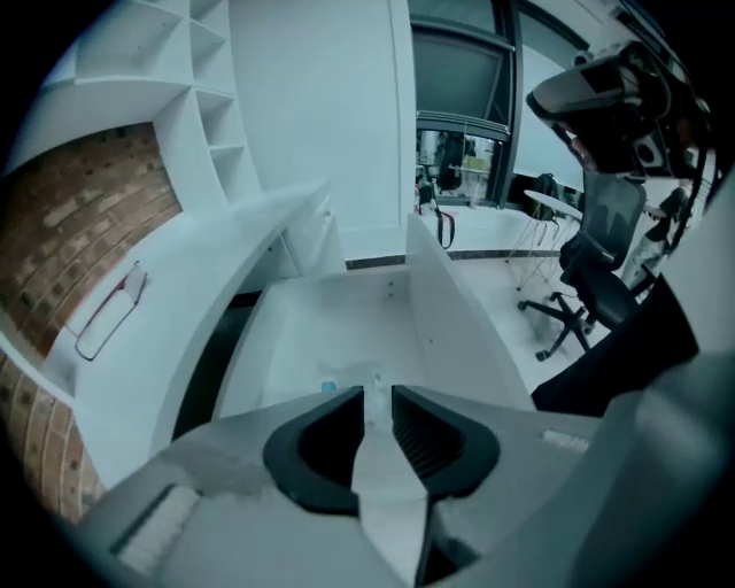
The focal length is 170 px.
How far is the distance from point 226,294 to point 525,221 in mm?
1986

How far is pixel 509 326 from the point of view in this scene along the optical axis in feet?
3.072

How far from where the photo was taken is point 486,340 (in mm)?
101

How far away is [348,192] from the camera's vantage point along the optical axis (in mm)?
998

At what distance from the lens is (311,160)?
826 millimetres

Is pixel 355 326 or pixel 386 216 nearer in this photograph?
pixel 355 326

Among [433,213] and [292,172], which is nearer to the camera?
[292,172]

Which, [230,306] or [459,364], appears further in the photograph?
[230,306]

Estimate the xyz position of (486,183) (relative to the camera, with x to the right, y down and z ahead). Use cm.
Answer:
(110.6, -111.4, 132.3)

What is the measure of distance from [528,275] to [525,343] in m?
0.759

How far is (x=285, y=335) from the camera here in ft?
1.081

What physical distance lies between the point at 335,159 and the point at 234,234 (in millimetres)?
907

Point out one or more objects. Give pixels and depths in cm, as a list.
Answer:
- drawer (343, 309): 36.9 cm

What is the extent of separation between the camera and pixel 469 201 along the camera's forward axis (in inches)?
53.20

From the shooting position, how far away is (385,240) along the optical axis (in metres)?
1.282

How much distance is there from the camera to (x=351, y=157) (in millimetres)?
849

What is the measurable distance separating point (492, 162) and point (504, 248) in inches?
32.80

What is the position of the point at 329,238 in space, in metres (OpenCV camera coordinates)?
(-0.165, -0.226, 0.631)
